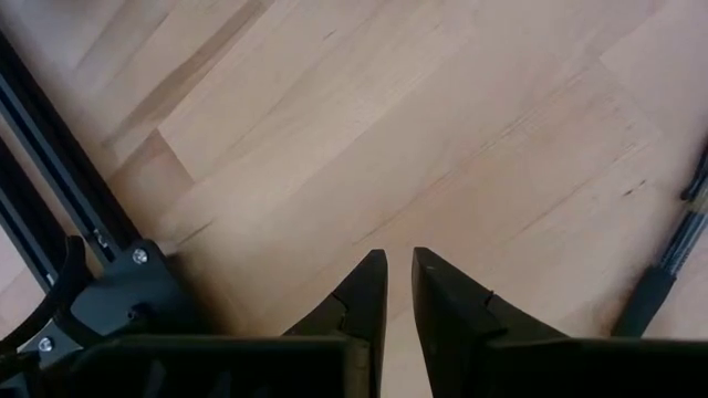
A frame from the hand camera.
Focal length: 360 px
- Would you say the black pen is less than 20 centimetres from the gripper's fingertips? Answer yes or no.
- Yes.
